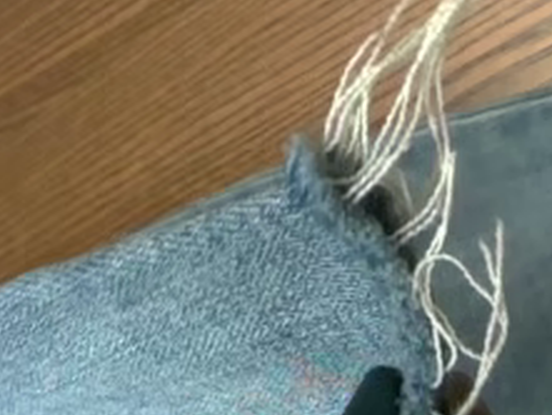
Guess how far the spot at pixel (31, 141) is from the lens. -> 400 millimetres
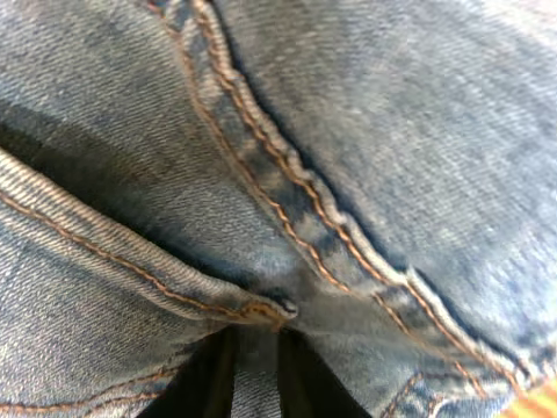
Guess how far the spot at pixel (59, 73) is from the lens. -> 83 millimetres
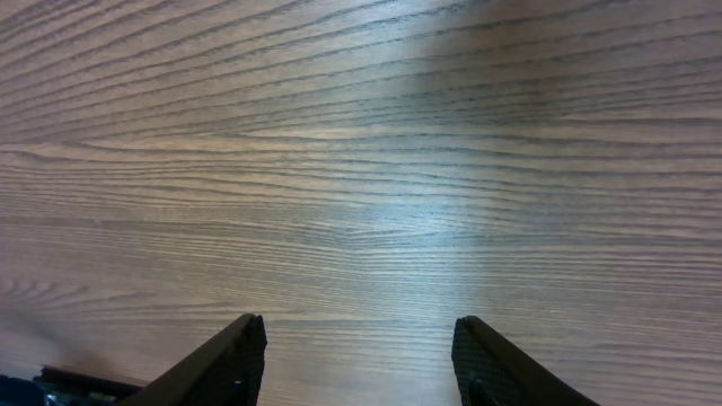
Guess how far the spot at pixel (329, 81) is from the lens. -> 196 millimetres
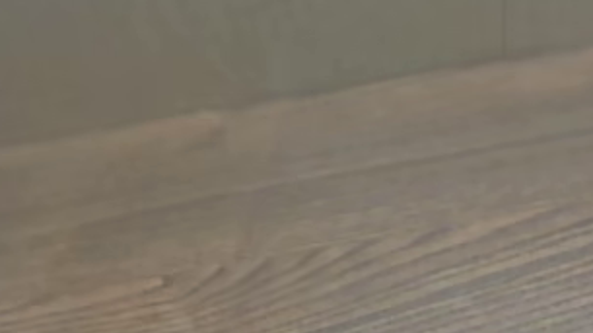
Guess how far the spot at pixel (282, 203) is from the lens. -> 455 millimetres
